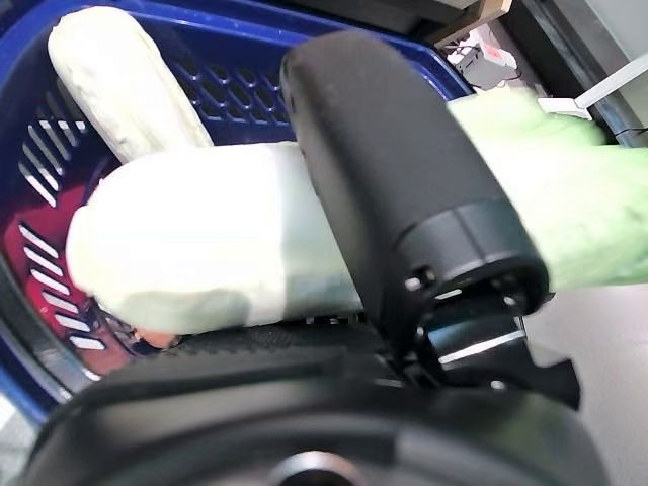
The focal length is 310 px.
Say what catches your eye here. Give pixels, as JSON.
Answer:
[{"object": "cabbage", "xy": [204, 248]}]

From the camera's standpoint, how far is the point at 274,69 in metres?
0.318

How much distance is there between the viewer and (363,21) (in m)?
0.332

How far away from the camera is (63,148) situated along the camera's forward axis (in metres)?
0.236

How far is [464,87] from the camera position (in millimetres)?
359

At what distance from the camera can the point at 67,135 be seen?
23.8cm

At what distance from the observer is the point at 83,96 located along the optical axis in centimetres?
20.8
